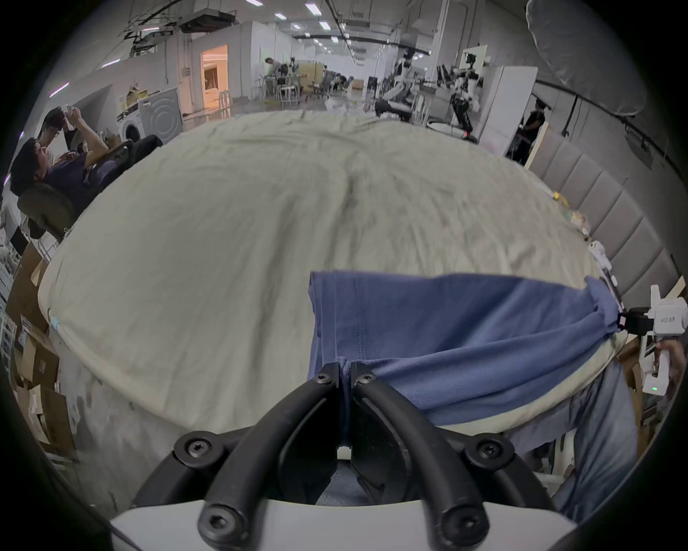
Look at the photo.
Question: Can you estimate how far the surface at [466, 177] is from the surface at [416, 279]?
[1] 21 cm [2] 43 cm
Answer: 2

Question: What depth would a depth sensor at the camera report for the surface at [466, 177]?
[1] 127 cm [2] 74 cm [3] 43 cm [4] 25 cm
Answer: 3

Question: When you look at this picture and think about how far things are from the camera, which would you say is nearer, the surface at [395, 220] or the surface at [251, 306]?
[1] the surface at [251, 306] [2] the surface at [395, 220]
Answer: 1

